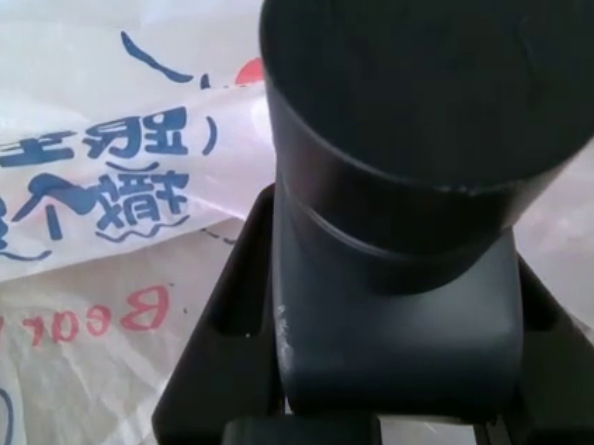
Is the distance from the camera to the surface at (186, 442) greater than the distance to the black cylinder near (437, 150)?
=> yes
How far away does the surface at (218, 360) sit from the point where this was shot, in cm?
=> 7.8 centimeters
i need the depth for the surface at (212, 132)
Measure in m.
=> 0.167 meters
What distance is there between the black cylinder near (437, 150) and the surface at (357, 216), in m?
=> 0.012 meters
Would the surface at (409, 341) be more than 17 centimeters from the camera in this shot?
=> no
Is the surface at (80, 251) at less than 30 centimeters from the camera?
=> yes
